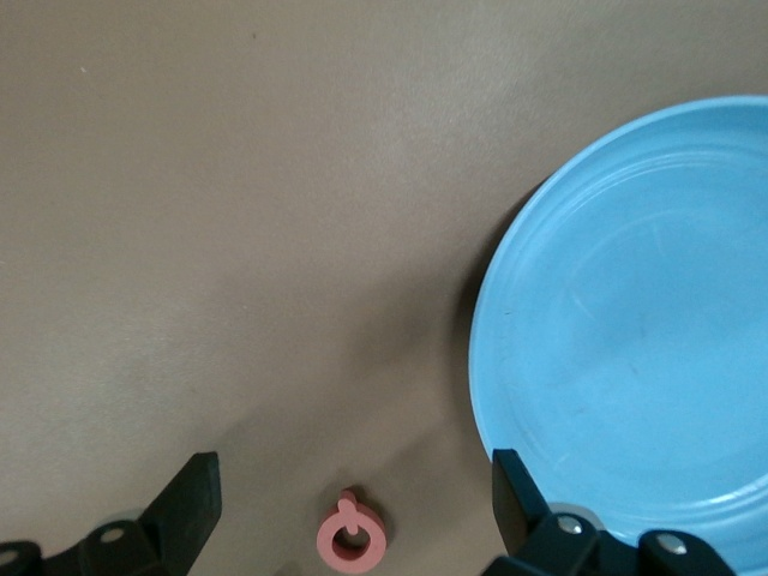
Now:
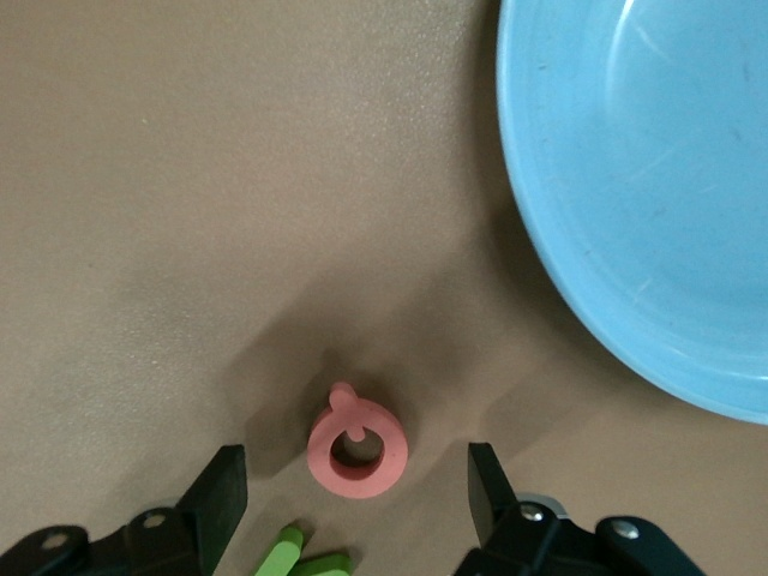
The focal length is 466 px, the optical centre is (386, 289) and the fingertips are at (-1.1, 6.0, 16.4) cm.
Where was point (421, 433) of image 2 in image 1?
[397, 536]
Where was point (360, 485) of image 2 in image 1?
[349, 564]
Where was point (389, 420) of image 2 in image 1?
[376, 523]
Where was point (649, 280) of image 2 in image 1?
[567, 455]
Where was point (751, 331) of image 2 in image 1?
[636, 500]
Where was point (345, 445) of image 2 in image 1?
[343, 535]
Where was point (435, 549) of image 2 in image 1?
out of view
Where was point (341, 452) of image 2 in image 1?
[340, 538]
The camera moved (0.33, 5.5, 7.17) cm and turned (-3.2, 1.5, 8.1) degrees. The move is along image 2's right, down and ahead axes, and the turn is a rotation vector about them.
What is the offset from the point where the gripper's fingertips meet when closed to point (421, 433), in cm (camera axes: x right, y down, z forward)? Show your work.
Match in image 1: (397, 536)
Lens distortion: small
Without the rotation = (397, 536) rotated by (3.2, -1.5, -8.1) degrees = (417, 500)
Disparity in y = 500 - 433 = 67 px
Pixels from centre = 500 - 289 = 211 px
Depth = (focal length * move down - pixels from centre * move ahead) / disparity = (466 * 5.5 - 211 * 7.17) / 67 = (2563 - 1512.87) / 67 = 1050.13 / 67 = 15.7 cm
Right of the camera = (x - centre x) * depth / focal length = (421 - 386) * 15.7 / 466 = 1.2 cm
Down from the camera = (y - centre y) * depth / focal length = (433 - 289) * 15.7 / 466 = 4.9 cm
Offset = (right, down, depth) - fingertips = (1.2, 4.9, 15.7) - (-1.1, 6.0, 16.4) = (2.3, -1.1, -0.7) cm
Between the fingers? maybe
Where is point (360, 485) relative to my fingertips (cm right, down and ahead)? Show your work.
Match in image 1: (349, 564)
Lens distortion: too large to triangulate
Estimated depth: about 15.4 cm
Right of the camera = (x - centre x) * depth / focal length = (360 - 386) * 15.4 / 466 = -0.9 cm
Down from the camera = (y - centre y) * depth / focal length = (485 - 289) * 15.4 / 466 = 6.5 cm
Offset = (right, down, depth) - fingertips = (-0.9, 6.5, 15.4) - (-1.1, 6.0, 16.4) = (0.2, 0.5, -1.0) cm
Between the fingers? yes
